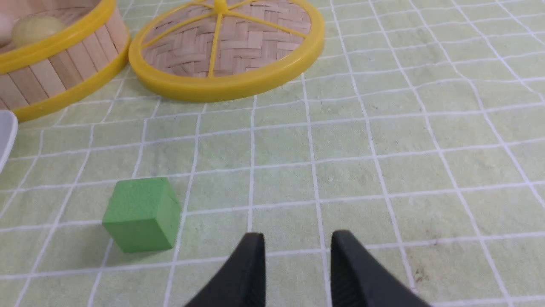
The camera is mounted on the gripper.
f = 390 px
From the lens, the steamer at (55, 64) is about 38.4 centimetres away.
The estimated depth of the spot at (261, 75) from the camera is 38.1 centimetres.
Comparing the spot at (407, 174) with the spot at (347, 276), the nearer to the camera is the spot at (347, 276).
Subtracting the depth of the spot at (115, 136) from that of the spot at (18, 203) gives -4.8 centimetres.
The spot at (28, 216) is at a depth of 30.0 centimetres.
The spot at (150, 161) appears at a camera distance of 32.9 centimetres.
